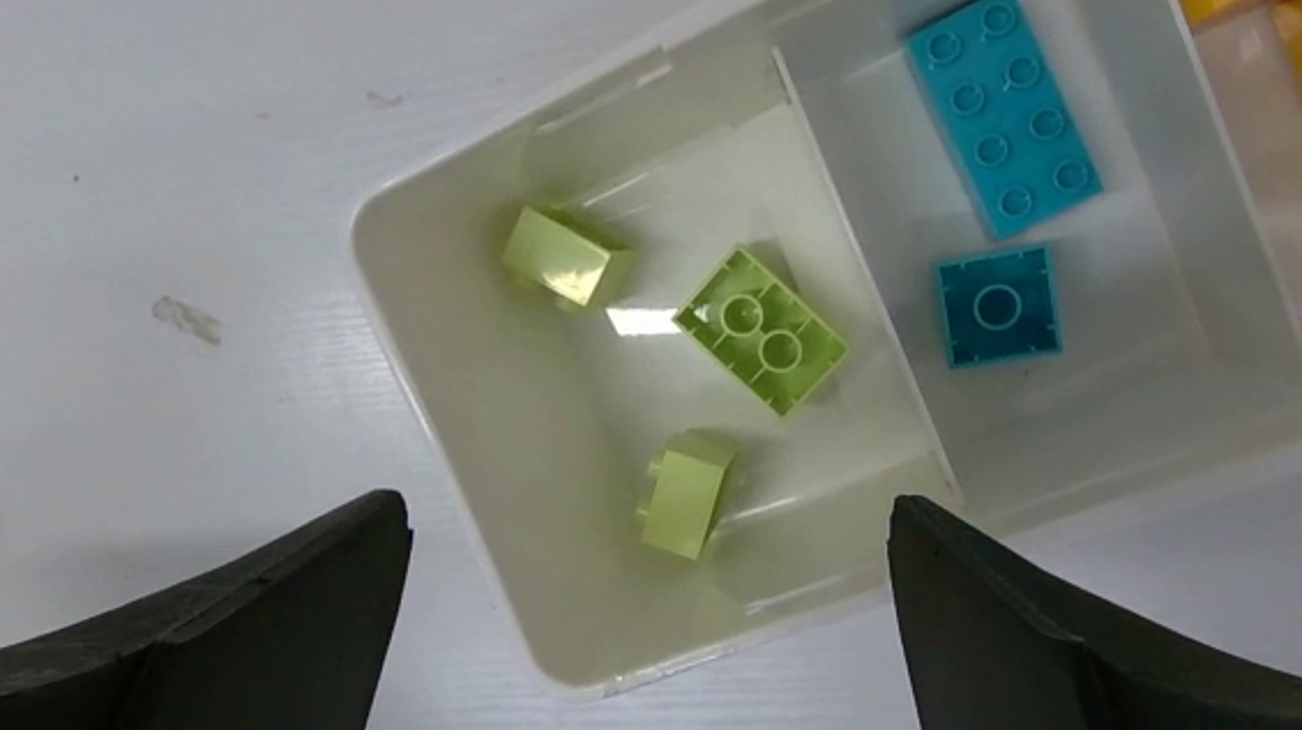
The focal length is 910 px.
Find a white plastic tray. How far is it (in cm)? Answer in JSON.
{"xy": [775, 134], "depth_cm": 28.8}
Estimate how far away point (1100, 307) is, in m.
0.279
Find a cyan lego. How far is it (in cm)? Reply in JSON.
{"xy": [1024, 164], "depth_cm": 25.5}
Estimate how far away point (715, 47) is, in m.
0.215
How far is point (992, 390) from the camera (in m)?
0.288
